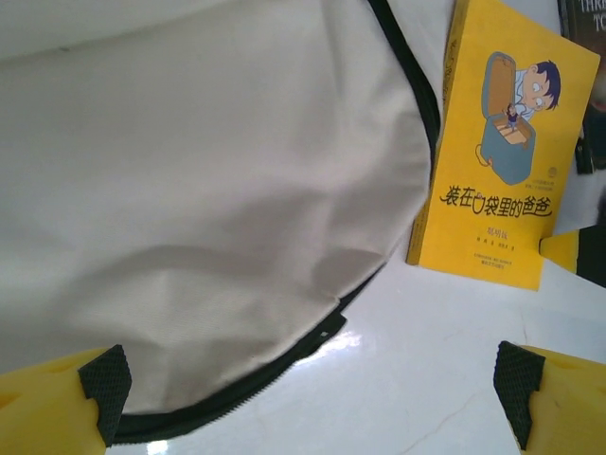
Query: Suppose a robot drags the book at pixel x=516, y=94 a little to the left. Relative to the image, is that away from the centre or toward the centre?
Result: toward the centre
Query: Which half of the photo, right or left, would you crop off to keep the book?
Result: left
